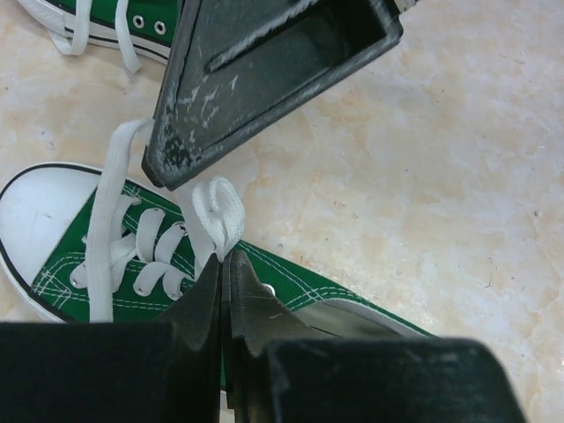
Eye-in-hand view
How far ahead along the tool axis is the shoe near (78, 19) from the TCP?
=> roughly 204 mm
Is the shoe near (78, 19) left or right of the robot hand?
=> left
